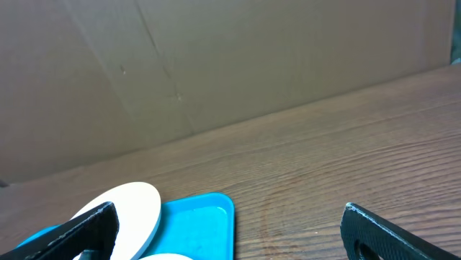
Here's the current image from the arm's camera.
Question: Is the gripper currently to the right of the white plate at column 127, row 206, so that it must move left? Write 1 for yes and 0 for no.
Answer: 1

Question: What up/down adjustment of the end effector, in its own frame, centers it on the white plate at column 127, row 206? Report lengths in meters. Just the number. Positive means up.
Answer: -0.232

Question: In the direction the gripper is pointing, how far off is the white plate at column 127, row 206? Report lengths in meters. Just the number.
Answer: 0.254

